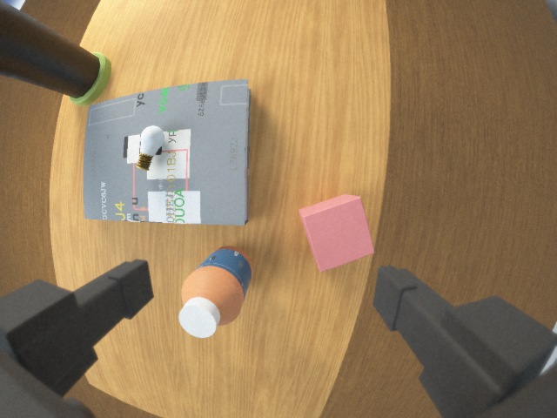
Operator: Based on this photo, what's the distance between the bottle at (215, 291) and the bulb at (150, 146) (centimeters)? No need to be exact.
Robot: about 16 cm
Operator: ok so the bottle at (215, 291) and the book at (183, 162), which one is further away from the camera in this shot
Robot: the book
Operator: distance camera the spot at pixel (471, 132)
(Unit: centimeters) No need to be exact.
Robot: about 113 cm
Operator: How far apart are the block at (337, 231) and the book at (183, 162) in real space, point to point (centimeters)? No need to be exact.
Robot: about 17 cm
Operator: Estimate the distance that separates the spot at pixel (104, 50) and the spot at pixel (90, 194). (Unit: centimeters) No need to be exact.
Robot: about 24 cm
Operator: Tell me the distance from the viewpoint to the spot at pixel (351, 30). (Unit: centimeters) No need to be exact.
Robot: about 24 cm
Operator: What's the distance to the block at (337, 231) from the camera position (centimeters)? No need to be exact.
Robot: about 21 cm
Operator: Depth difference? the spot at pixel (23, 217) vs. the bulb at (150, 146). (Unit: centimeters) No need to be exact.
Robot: about 103 cm
